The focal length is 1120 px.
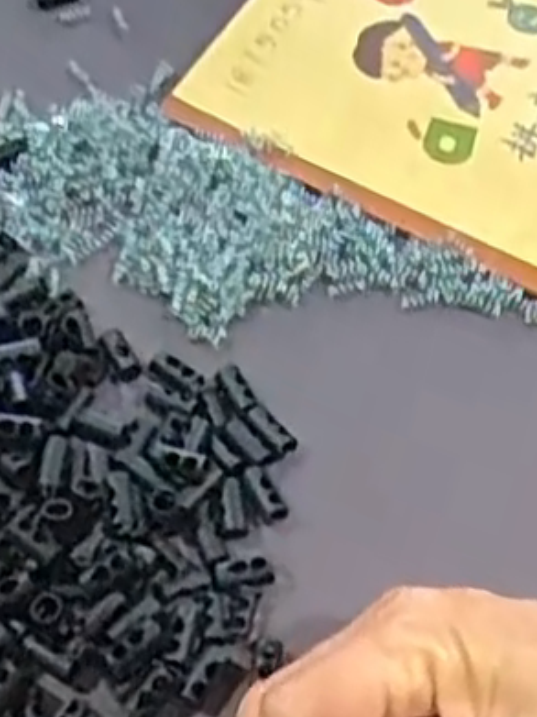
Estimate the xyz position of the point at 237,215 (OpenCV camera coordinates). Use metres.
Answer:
(-0.011, -0.051, 0.412)

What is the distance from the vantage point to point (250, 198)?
41.5cm

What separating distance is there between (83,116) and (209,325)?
0.351 feet

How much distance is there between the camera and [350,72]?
451mm

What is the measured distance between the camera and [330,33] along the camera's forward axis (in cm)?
46.2

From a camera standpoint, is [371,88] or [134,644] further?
[371,88]

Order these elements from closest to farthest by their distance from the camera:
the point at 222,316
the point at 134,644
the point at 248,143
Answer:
the point at 134,644, the point at 222,316, the point at 248,143

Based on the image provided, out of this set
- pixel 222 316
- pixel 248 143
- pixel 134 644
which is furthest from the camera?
pixel 248 143

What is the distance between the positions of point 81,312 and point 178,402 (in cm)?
5.3

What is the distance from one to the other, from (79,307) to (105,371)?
3.0 cm

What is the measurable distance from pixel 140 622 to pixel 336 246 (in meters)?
0.157

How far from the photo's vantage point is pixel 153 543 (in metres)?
0.345

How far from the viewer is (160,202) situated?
1.384 ft

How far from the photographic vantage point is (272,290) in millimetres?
401

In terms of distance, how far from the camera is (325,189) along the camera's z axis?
42.7 centimetres

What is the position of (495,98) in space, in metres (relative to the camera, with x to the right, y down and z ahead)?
(0.086, -0.097, 0.433)

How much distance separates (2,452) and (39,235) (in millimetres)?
100

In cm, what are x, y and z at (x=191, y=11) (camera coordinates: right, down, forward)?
(-3.2, -14.5, 49.0)

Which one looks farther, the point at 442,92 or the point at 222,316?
the point at 442,92

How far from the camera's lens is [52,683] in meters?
0.327

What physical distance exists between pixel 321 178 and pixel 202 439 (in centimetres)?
12.2

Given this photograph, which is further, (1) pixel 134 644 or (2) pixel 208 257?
(2) pixel 208 257

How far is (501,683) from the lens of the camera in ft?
0.834
